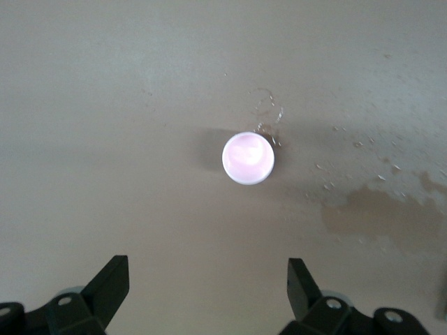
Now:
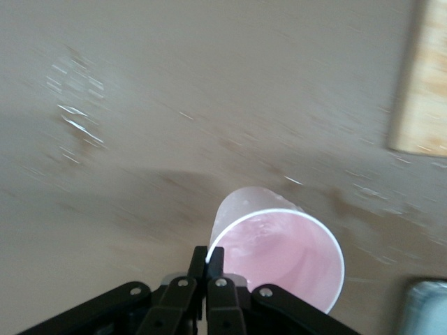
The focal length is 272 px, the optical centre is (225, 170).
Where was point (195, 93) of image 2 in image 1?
[340, 114]
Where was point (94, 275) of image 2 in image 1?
[268, 222]
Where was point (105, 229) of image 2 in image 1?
[277, 195]
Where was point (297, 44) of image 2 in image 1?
[408, 82]
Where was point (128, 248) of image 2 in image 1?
[290, 206]
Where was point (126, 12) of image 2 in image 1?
[303, 68]
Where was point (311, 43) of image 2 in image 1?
[417, 81]
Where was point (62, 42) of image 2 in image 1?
[264, 87]
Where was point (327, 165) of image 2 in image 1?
[420, 157]
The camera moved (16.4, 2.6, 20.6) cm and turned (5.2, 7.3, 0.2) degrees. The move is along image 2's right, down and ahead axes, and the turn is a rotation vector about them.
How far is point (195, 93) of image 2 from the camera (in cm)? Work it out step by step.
Match in image 1: (340, 114)
Lens distortion: small
Without the rotation = (340, 114) rotated by (-5.2, -7.3, -0.2) degrees = (300, 141)
Shift in x = 300 − 195 = 105 px
Pixels from centre = 300 − 225 = 75 px
Depth = (focal length × move right − pixels from centre × move ahead) / shift = (272 × 16.4 − 75 × 20.6) / 105 = (4460.8 − 1545) / 105 = 2915.8 / 105 = 27.8 cm
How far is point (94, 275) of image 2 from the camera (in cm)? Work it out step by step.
Match in image 1: (268, 222)
Lens distortion: small
Without the rotation = (268, 222) rotated by (-5.2, -7.3, -0.2) degrees = (234, 247)
Shift in x = 234 − 94 = 140 px
Pixels from centre = 234 − 225 = 9 px
Depth = (focal length × move right − pixels from centre × move ahead) / shift = (272 × 16.4 − 9 × 20.6) / 140 = (4460.8 − 185.4) / 140 = 4275.4 / 140 = 30.5 cm
